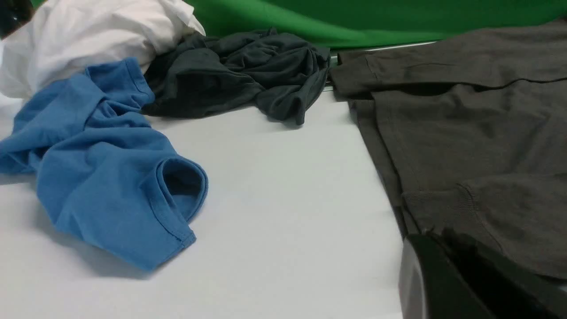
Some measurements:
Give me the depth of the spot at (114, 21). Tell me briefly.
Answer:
It's 47.3 cm away.
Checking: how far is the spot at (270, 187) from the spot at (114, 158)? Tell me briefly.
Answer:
It's about 14.0 cm.
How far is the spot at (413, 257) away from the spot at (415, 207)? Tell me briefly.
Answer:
approx 24.0 cm
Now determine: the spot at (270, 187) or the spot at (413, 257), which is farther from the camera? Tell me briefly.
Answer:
The spot at (270, 187) is further away.
